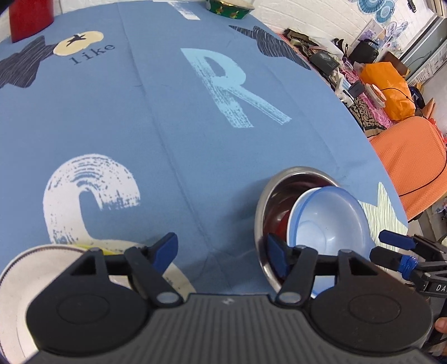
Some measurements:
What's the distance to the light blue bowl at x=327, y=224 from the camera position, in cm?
17.5 centimetres
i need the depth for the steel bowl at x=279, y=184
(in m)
0.172 metres
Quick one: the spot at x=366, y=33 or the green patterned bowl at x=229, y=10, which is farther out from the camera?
the spot at x=366, y=33
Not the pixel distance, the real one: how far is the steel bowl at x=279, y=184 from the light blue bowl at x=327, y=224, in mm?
59 millimetres
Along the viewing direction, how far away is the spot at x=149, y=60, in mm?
263 millimetres
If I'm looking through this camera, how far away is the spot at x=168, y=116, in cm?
22.8 centimetres
